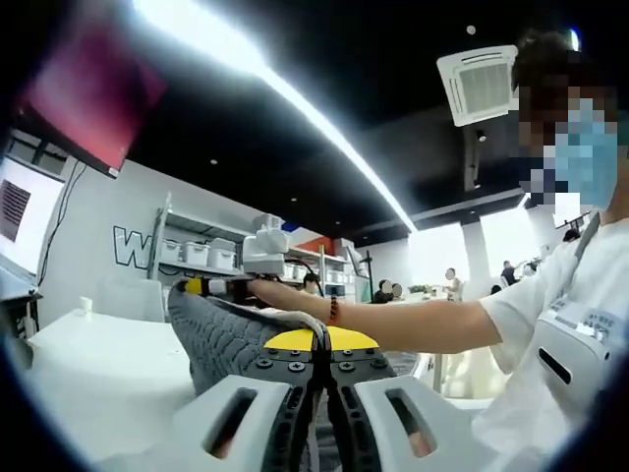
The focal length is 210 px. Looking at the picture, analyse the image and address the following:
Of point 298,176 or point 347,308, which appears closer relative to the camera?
point 347,308

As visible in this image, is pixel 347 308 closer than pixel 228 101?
Yes

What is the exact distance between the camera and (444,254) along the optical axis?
487.8 centimetres

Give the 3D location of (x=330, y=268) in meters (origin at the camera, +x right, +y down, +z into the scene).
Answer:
(0.292, 0.756, 4.720)

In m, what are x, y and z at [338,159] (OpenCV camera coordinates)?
(0.294, -1.080, 2.818)

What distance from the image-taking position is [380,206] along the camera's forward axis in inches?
169.23

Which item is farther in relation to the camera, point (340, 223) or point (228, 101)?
point (340, 223)

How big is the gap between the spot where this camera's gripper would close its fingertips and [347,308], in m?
0.153

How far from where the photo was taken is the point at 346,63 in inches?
56.06

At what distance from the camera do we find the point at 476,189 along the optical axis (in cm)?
357.1

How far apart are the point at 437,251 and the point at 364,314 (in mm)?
5736

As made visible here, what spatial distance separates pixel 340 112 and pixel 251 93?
1.003 m

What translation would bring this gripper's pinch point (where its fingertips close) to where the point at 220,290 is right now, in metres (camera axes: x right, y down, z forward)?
(-0.146, 0.033, 0.162)

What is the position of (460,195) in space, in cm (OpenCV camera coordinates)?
(320.8, -91.3, 382.5)

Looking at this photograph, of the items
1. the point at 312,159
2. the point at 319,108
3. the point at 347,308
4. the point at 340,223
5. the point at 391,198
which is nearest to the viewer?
the point at 347,308

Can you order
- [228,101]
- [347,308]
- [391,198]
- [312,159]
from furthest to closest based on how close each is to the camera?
[391,198], [312,159], [228,101], [347,308]

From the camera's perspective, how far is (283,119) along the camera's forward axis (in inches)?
80.71

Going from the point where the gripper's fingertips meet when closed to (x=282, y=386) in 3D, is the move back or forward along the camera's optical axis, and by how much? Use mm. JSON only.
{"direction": "back", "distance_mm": 68}

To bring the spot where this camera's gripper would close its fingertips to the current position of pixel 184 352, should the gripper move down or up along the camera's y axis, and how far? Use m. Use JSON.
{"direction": "down", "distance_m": 0.297}

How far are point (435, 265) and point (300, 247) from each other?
142.00 inches

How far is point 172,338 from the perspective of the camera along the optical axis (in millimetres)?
575

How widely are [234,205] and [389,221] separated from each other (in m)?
3.704

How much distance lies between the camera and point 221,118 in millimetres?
1871

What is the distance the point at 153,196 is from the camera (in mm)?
2167

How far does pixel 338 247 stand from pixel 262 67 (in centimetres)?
452.7

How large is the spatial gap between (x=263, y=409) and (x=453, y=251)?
6.009 meters

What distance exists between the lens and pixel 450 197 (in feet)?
12.954
